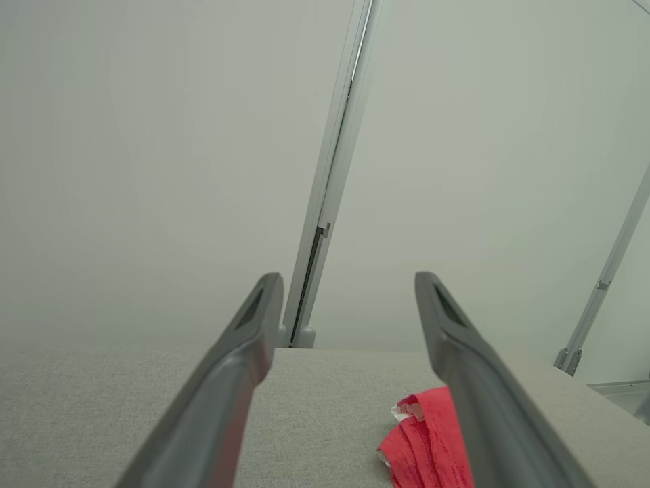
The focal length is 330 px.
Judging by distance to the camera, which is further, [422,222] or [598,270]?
[598,270]

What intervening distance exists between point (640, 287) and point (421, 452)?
1341 mm

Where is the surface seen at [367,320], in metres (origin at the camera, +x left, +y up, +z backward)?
(-0.111, -0.196, -0.840)

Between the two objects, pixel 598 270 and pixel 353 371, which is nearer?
pixel 353 371

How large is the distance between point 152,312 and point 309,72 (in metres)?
0.572

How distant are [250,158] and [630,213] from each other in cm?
118.8

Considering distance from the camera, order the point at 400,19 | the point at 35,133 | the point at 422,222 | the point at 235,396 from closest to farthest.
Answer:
1. the point at 235,396
2. the point at 35,133
3. the point at 400,19
4. the point at 422,222

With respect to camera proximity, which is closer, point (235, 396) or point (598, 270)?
point (235, 396)

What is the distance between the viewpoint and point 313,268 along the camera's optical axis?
30.46 inches

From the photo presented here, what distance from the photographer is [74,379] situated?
0.331 meters

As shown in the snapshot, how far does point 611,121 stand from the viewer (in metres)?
0.869

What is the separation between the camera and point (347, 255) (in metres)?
0.780

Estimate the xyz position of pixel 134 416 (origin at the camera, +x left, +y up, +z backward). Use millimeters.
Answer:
(166, -151, -295)

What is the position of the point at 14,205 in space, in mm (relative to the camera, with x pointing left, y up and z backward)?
(520, 65, -590)

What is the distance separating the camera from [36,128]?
1.870ft

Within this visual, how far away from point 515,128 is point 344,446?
2.734ft

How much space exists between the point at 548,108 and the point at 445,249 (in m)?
0.452

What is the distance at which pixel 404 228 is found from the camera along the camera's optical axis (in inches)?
31.32

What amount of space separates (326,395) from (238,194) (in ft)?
1.466

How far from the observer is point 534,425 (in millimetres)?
54

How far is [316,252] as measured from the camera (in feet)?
2.524

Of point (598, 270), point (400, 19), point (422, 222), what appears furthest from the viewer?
point (598, 270)

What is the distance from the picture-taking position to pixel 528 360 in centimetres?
62.8
